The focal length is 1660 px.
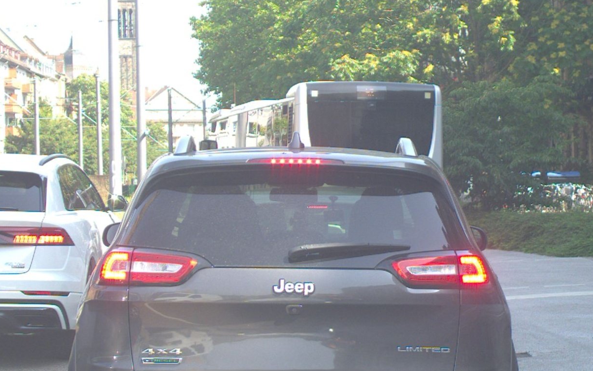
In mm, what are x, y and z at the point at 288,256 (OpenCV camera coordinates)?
(-33, 267, 6266)

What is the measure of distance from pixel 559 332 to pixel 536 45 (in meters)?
59.7

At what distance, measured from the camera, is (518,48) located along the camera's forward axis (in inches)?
2528

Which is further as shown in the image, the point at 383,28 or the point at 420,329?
the point at 383,28

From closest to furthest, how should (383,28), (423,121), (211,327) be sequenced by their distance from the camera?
(211,327), (423,121), (383,28)

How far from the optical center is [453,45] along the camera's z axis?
215ft

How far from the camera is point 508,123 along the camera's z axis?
34.9m

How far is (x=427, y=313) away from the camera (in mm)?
6209

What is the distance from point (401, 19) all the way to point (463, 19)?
6441 millimetres

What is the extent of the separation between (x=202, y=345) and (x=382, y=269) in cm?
73

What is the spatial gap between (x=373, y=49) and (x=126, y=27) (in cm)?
3188

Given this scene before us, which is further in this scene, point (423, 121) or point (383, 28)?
point (383, 28)

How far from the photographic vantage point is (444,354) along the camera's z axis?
623 centimetres

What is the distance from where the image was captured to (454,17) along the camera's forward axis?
65.9 meters

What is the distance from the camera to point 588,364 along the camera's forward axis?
13063mm

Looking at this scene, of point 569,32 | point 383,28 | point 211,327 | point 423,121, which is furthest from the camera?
point 383,28

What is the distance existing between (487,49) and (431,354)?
6555 cm

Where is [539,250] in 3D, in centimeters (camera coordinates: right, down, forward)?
(423, 113, 2895)

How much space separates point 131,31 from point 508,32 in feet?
69.6

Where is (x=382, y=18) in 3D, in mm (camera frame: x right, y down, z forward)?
(3585, -6952, 69652)

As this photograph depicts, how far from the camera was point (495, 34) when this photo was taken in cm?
6704

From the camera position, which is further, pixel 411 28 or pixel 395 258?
pixel 411 28

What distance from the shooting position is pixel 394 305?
6.20m
